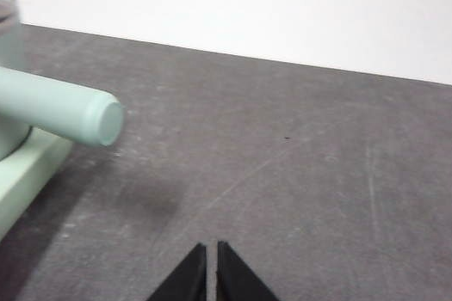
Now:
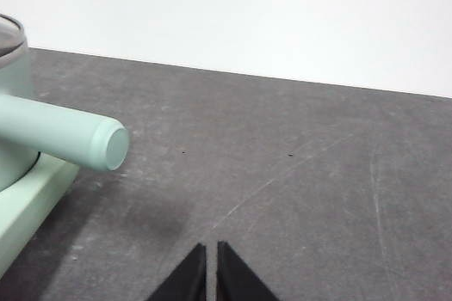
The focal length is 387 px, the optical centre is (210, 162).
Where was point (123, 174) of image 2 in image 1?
[116, 153]
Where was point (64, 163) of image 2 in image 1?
[56, 139]
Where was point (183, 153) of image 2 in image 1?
[178, 133]
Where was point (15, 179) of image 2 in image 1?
[6, 153]
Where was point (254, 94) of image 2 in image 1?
[251, 76]
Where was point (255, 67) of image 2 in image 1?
[252, 49]
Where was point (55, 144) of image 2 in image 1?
[47, 118]
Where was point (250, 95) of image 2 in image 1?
[247, 77]
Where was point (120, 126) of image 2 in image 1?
[114, 100]
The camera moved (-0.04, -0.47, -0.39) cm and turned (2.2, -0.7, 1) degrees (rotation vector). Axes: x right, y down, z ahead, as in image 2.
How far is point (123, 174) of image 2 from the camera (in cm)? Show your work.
In image 1: (116, 153)
Lens distortion: small
With the camera's turn undone = (116, 153) rotated by (-2.2, 0.7, -1) degrees = (121, 169)
Parallax in y = 169 - 174 = -5 px, too small to triangulate
Estimated depth ≈ 39.2 cm
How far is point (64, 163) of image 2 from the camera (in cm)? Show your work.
In image 1: (56, 139)
Lens distortion: small
With the camera's turn undone = (56, 139) rotated by (-2.2, 0.7, -1) degrees = (61, 157)
Parallax in y = 157 - 163 = -6 px, too small to triangulate
Estimated depth ≈ 29.9 cm
